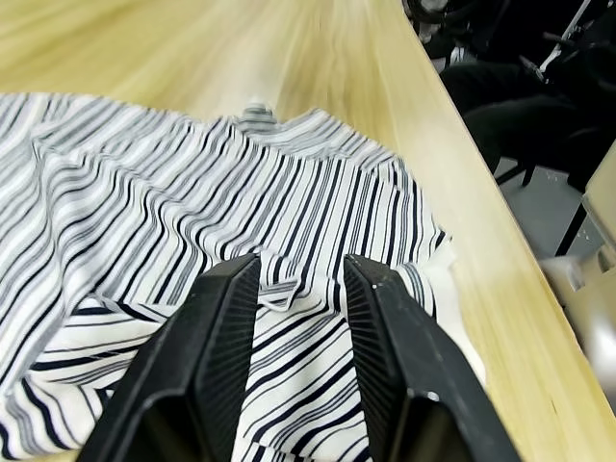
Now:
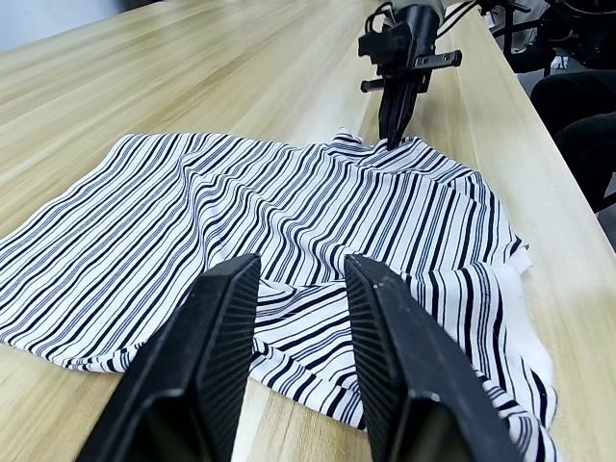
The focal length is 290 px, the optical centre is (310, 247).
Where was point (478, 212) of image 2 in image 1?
[402, 202]
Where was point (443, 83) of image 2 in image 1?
[362, 58]
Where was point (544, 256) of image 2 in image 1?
[464, 247]
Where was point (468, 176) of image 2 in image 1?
[391, 161]
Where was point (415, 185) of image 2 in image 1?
[338, 172]
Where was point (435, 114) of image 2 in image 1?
[356, 91]
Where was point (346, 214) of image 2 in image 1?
[263, 206]
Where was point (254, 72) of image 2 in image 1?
[146, 23]
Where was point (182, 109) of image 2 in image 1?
[42, 63]
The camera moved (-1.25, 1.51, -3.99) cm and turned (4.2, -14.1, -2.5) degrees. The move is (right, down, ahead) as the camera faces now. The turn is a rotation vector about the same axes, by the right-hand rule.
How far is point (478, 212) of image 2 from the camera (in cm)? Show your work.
Match in image 1: (402, 202)
Lens distortion: small
With the camera's turn undone = (402, 202) rotated by (-4.2, 14.1, 2.5) degrees = (490, 226)
Shift in y = 226 - 212 = 14 px
Pixels from centre = 226 - 247 = -21 px
Depth = (focal length * move down - pixels from centre * move ahead) / shift = (290 * 1.51 - (-21) * (-3.99)) / 14 = (437.9 - 83.79) / 14 = 354.11 / 14 = 25.3 cm
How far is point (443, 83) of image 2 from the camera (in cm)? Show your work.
Match in image 1: (362, 58)
Lens distortion: small
With the camera's turn undone = (362, 58) rotated by (-4.2, 14.1, 2.5) degrees = (445, 77)
Shift in y = 77 - 83 = -6 px, too small to triangulate
Estimated depth ~ 50.9 cm
